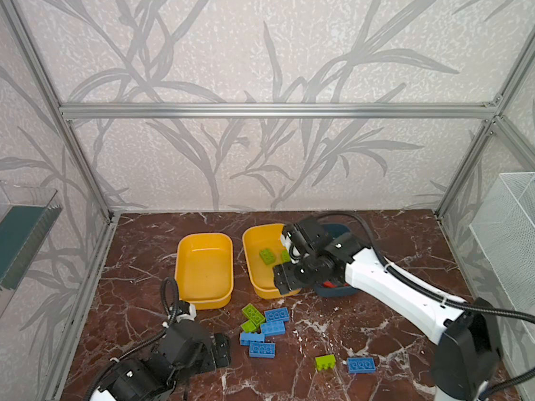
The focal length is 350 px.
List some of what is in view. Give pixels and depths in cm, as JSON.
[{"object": "blue lego", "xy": [257, 349], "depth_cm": 90.1}, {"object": "blue lego", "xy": [271, 326], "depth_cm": 93.9}, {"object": "green lego", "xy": [254, 317], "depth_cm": 95.3}, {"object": "blue lego", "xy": [273, 315], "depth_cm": 95.5}]
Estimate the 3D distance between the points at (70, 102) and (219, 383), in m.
0.84
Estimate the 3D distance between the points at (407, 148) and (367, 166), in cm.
12.8
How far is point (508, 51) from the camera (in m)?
0.86
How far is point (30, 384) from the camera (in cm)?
87.2
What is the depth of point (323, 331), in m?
0.95
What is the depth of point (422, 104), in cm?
97.1
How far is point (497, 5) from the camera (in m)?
0.80
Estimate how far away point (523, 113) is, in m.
0.90
